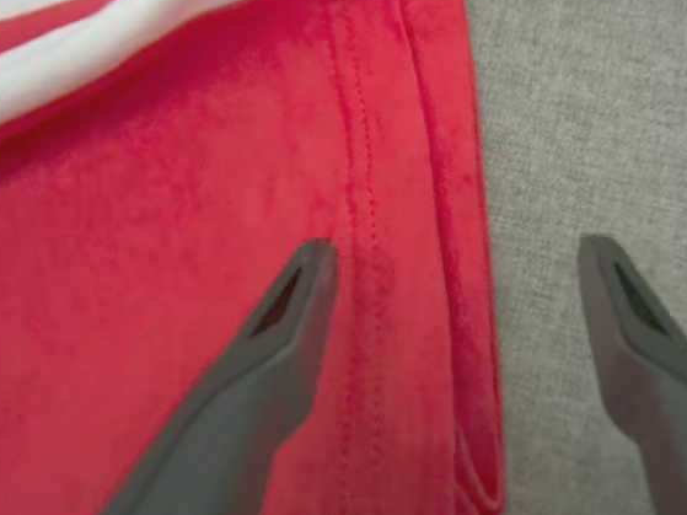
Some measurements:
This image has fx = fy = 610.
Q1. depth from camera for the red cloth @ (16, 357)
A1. 5.3 inches.

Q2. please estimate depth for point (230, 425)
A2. 2.8 inches.

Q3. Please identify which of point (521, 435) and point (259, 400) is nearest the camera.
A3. Point (259, 400).

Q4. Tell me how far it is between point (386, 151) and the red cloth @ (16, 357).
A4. 3.4 inches.

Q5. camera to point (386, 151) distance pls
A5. 4.8 inches.

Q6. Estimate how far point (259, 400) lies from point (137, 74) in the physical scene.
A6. 3.6 inches.

